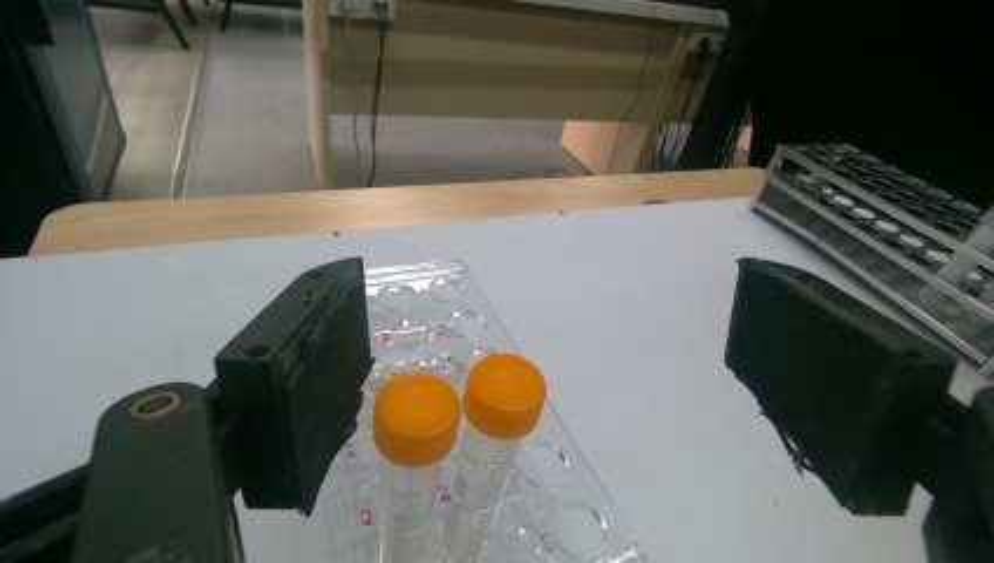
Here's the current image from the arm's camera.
how wide would u say the orange cap at (416, 407) is
No need to be exact. Don't use digits.
twenty millimetres
